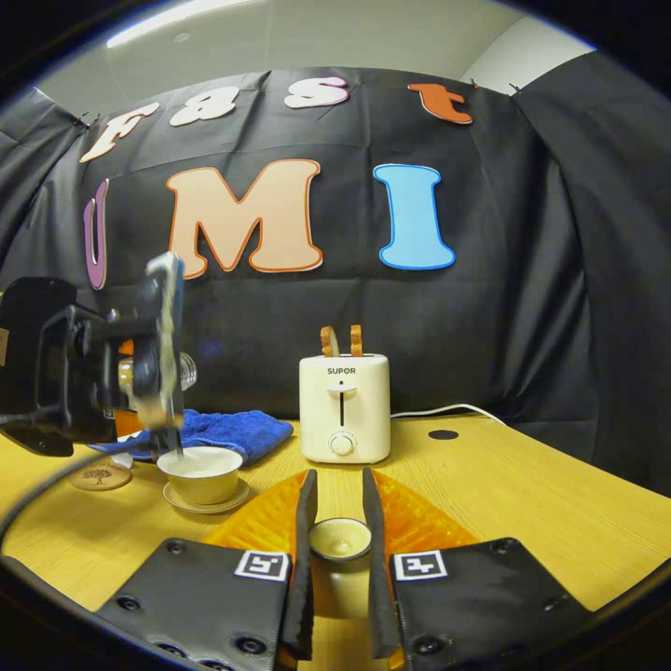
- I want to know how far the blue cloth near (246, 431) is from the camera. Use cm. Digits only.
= 41.7
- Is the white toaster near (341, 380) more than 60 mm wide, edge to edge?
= yes
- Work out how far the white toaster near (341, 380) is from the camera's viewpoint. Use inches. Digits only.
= 15.0
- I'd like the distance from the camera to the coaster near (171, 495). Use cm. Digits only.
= 23.9
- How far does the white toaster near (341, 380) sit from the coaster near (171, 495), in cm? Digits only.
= 26.3
